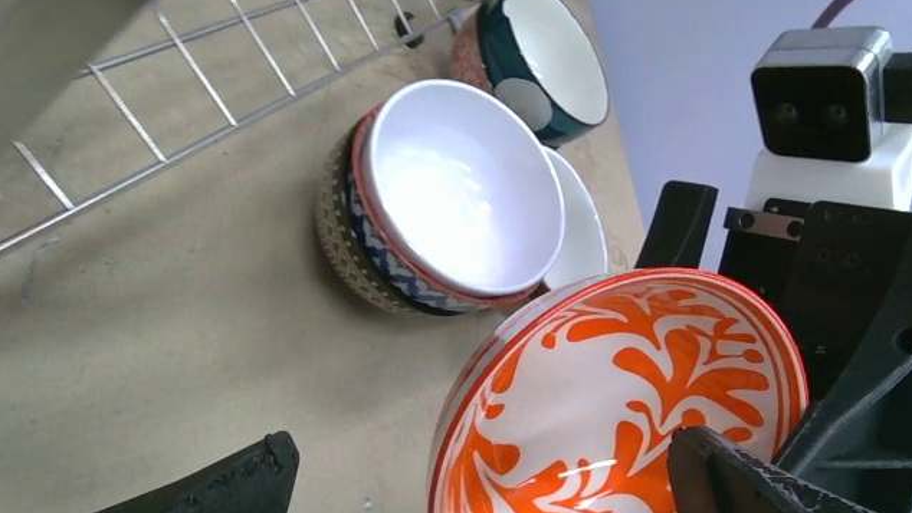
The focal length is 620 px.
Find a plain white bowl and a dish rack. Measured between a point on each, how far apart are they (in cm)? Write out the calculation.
Plain white bowl: at (463, 183), depth ≈ 31.8 cm
Dish rack: at (167, 158), depth ≈ 27.3 cm
Offset in the image plane ≈ 12.8 cm
Depth offset = 31.8 - 27.3 = 4.5 cm
Distance = √(offset in the image plane² + depth offset²) = √(12.8² + 4.5²) = 13.6 cm
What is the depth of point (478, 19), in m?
0.408
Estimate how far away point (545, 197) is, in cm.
33.3
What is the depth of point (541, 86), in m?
0.401
